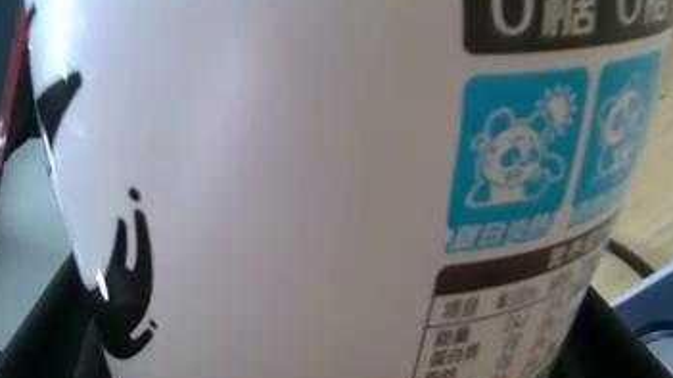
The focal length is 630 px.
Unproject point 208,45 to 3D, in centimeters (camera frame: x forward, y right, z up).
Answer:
(5.3, -1.1, 1.2)

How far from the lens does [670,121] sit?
0.938 ft

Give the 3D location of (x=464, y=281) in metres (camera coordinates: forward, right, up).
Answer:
(0.063, 0.012, -0.009)

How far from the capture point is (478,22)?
5.3cm

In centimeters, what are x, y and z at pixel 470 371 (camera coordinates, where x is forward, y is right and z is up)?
(6.9, 1.4, -2.0)

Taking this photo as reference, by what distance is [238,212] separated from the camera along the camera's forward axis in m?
0.06

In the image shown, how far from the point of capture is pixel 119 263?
65 mm

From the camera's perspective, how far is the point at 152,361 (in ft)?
0.23

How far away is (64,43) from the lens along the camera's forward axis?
59 mm

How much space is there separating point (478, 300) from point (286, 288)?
0.02 m

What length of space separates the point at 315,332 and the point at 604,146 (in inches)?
1.31

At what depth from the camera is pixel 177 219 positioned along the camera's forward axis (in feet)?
0.20

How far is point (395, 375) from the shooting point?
0.07 m

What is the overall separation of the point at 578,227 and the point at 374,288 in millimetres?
22

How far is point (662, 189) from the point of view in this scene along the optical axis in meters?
0.28

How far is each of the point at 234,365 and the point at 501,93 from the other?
38mm

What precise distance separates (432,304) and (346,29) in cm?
2.8
